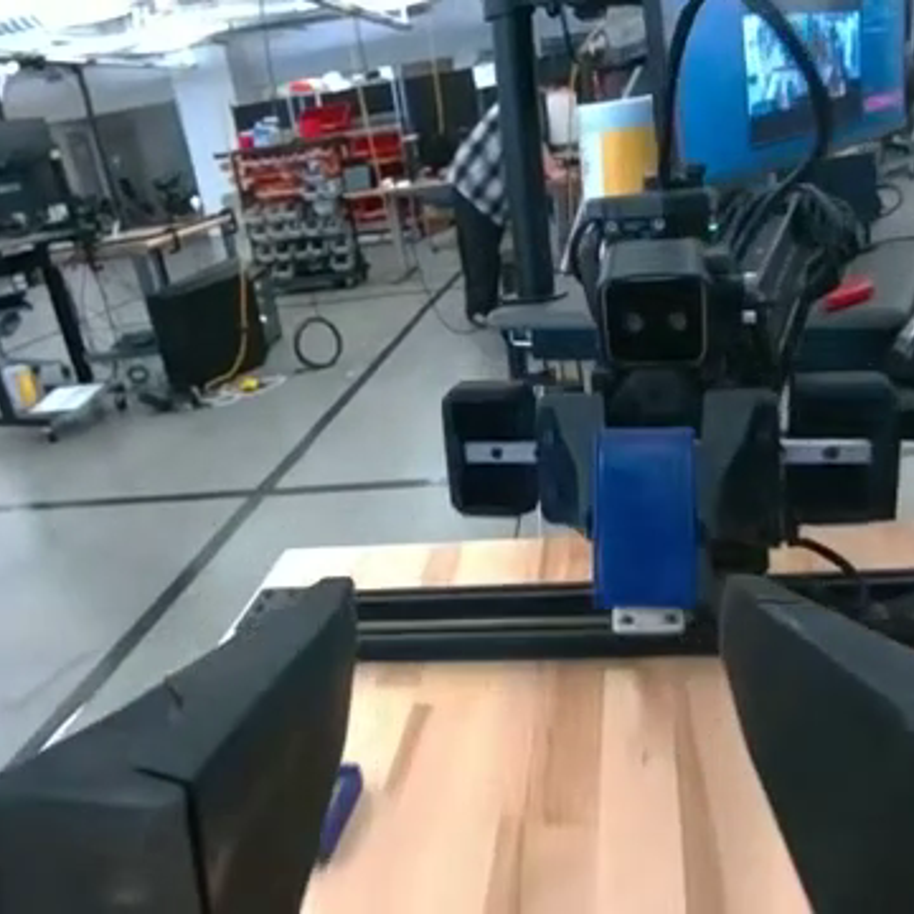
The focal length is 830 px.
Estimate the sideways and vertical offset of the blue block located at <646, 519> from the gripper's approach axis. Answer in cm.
You'd move 4.6 cm right and 5.1 cm down.

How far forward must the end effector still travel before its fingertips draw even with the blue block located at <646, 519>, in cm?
About 14.6 cm, forward only.

